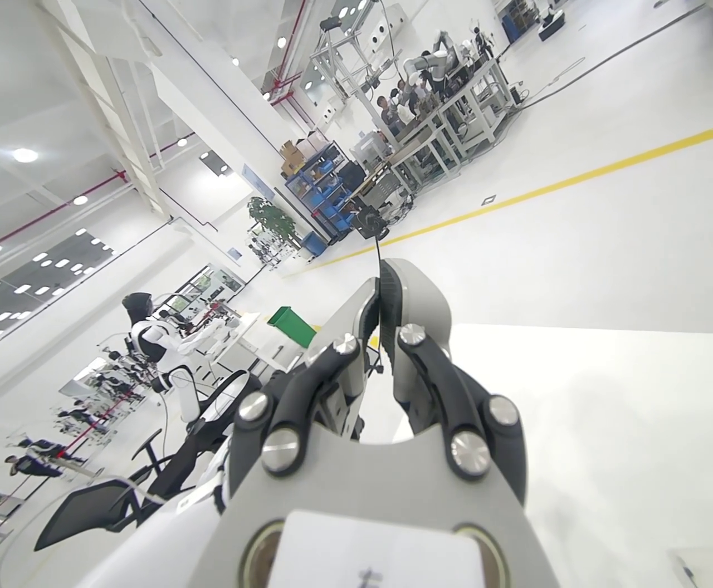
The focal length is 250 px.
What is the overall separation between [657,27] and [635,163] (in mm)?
2608

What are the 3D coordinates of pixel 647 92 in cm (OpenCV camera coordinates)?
(204.4, -139.0, 187.4)

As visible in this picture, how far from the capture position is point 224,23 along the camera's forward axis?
6168 mm

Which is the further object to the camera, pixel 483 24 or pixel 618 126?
pixel 483 24

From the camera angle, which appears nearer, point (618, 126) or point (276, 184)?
point (618, 126)

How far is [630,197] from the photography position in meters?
1.32

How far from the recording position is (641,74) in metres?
2.11

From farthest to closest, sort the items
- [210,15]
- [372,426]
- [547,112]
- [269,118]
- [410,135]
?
[210,15] → [269,118] → [410,135] → [547,112] → [372,426]

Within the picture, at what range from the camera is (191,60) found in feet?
14.75

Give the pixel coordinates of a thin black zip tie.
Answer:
(379, 261)

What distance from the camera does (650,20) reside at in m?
2.76

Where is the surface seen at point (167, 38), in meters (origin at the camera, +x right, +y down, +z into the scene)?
(-3.661, -4.134, 4.312)

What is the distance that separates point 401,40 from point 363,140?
5.21 m

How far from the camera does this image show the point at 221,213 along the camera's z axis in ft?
26.28

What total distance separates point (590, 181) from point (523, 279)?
862 mm

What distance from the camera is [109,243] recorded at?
7.02 m

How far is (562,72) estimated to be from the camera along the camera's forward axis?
356.0 centimetres

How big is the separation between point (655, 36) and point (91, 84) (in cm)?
950.4
